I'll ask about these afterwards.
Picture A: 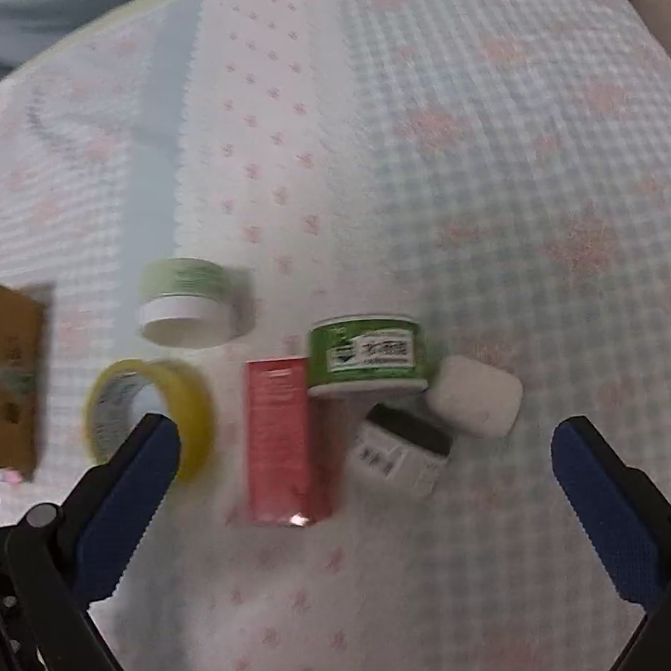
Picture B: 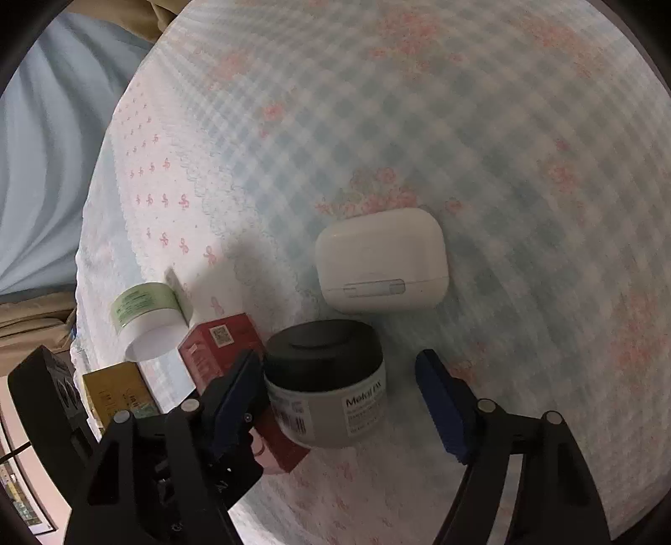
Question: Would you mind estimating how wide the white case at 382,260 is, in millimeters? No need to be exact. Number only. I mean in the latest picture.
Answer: 56

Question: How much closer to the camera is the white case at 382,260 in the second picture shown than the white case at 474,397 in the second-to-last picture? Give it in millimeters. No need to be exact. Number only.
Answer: 156

